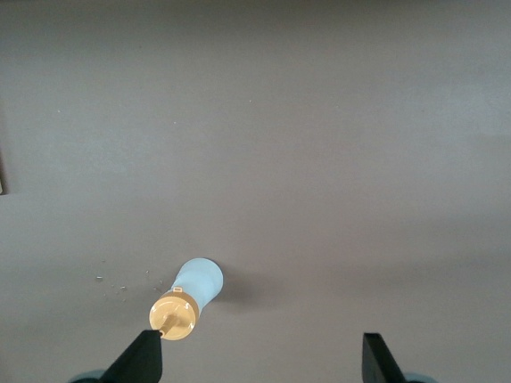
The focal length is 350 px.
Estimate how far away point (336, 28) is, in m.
0.506
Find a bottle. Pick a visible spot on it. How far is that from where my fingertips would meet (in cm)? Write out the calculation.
Where the fingertips would meet: at (264, 340), depth ≈ 16.4 cm
Bottle: at (175, 313), depth ≈ 38.6 cm
Forward = object depth - fingertip depth = 38.6 - 16.4 = 22.2 cm
Right of the fingertips ≈ -11.5 cm
Down from the fingertips ≈ 5.1 cm
Distance = sqrt(forward^2 + right^2 + down^2) = sqrt(22.2^2 + (-11.5)^2 + 5.1^2) = 25.5 cm
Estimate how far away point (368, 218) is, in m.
0.542
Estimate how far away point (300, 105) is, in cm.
51.9
